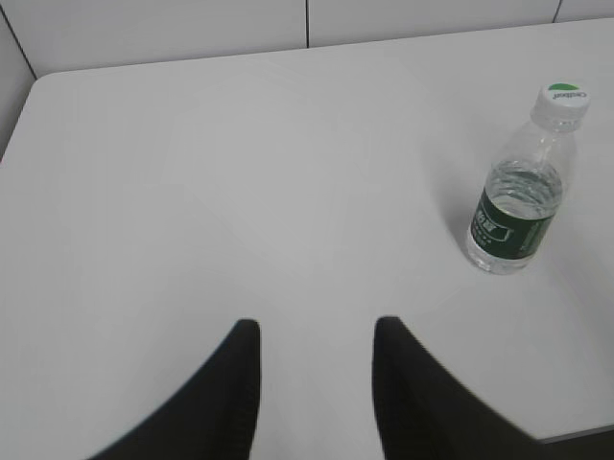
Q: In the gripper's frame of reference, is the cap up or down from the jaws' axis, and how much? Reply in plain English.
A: 3.0cm up in the tool frame.
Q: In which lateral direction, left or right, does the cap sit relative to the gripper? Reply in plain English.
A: Hmm, right.
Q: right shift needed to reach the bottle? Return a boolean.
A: True
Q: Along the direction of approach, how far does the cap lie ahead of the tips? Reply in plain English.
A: Roughly 22.8cm.
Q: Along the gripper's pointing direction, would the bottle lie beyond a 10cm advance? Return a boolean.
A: True
